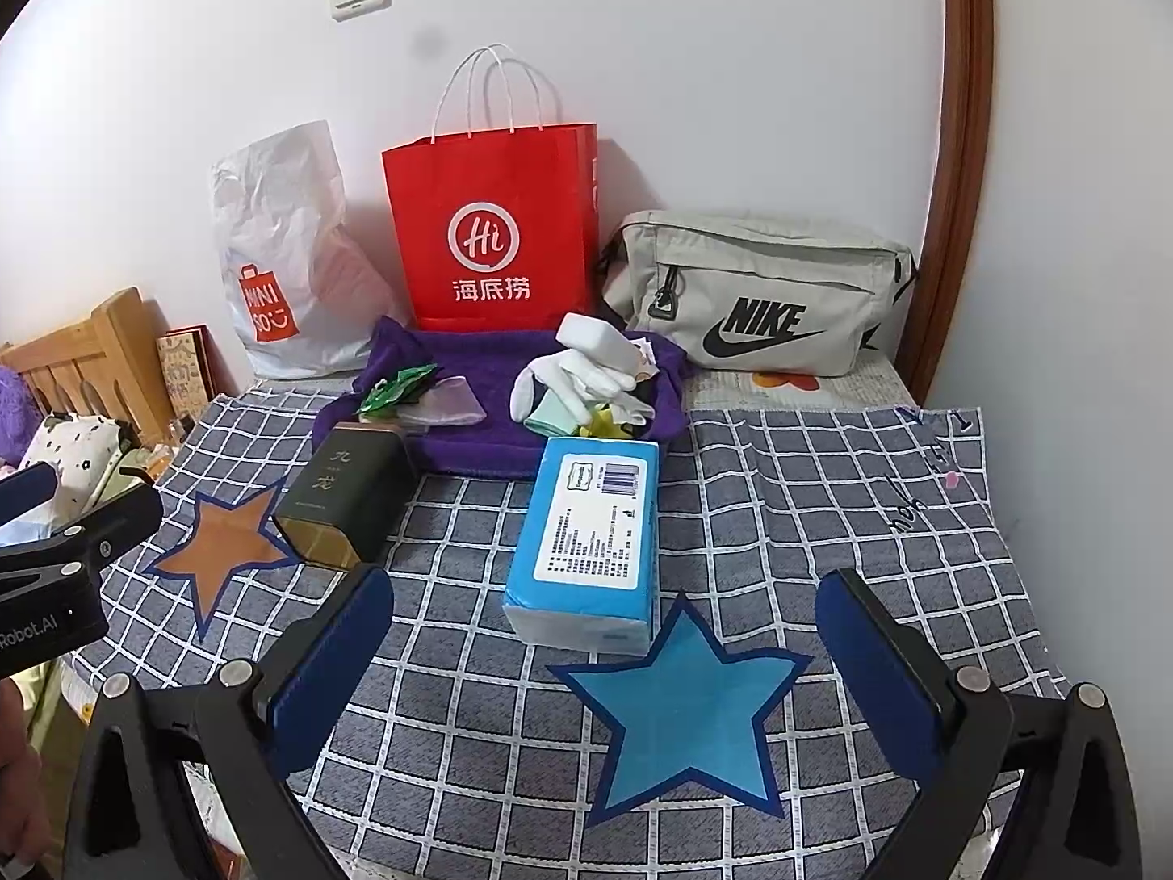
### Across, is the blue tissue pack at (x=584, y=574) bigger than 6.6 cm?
Yes

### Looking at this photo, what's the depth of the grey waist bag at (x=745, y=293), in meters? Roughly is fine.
I'd say 0.52 m.

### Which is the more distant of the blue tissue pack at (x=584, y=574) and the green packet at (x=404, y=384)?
The green packet, by depth.

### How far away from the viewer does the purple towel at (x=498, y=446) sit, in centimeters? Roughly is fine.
Roughly 42 cm from the viewpoint.

